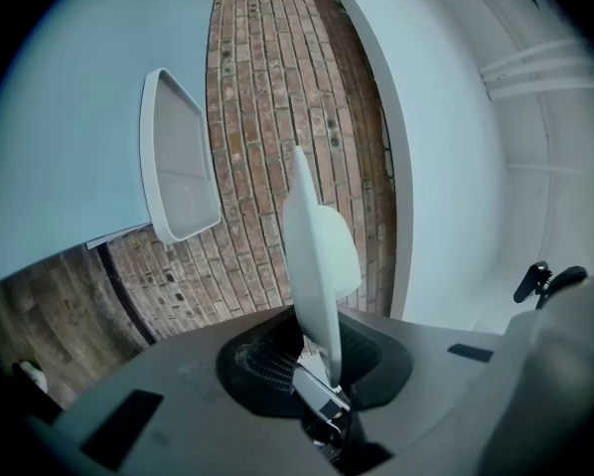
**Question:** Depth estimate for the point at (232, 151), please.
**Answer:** 453mm

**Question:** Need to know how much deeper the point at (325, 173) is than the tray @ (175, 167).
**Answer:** 300mm

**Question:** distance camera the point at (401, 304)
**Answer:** 611mm

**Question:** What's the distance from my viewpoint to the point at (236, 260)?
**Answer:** 556mm

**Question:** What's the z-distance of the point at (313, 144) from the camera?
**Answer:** 488mm

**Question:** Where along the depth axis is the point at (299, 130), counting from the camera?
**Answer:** 467mm

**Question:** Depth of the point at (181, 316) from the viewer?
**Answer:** 577mm

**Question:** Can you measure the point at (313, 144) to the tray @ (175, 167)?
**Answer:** 443mm

